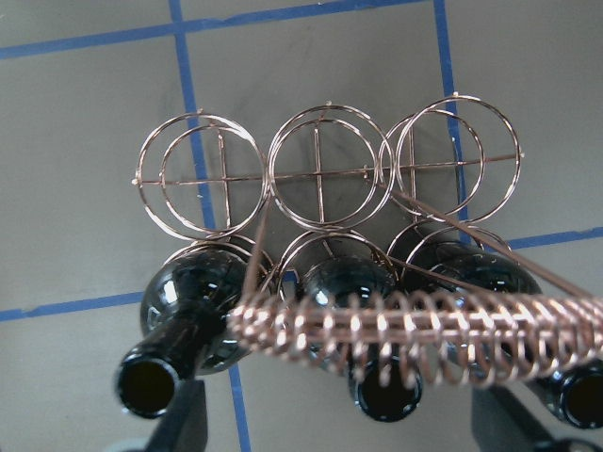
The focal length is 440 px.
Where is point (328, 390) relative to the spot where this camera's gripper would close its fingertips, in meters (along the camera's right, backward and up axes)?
(0.010, -0.264, -0.103)

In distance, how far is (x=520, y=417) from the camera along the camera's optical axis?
0.115 m

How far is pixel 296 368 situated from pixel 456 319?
0.353 m

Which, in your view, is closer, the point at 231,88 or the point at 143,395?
the point at 143,395

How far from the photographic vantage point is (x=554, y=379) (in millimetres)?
170

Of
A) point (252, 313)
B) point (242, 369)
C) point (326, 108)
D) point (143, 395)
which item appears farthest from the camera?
point (242, 369)

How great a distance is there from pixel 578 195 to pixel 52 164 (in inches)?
19.36

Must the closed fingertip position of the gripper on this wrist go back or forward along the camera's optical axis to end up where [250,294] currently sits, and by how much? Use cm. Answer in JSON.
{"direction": "back", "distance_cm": 6.0}

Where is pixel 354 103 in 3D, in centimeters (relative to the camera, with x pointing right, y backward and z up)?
(4.4, -39.9, 11.0)

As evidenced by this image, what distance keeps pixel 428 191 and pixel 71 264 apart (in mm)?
341

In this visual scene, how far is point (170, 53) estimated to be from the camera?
390 mm

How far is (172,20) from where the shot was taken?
38.7 cm

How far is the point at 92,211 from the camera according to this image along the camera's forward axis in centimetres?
40.2

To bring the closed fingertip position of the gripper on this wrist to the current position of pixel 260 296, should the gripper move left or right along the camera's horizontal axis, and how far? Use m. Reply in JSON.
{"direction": "left", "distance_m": 0.021}

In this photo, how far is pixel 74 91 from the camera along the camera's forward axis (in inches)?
15.40

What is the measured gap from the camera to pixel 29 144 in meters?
0.395

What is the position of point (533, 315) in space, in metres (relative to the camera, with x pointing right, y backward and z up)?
(0.049, -0.095, -0.020)

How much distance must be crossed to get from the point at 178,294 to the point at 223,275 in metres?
0.027

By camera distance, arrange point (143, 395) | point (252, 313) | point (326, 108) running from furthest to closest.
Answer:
point (326, 108) → point (143, 395) → point (252, 313)

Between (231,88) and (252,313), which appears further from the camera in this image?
(231,88)

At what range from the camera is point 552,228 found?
0.415 m

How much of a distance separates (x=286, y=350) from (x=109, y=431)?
41.9 cm

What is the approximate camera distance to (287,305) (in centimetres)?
9.5

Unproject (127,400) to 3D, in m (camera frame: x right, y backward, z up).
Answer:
(-0.066, -0.160, -0.065)

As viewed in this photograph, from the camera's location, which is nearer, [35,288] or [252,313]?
[252,313]

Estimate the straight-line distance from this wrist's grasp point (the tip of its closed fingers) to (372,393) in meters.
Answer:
0.035

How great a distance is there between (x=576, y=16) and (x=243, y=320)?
0.450 meters
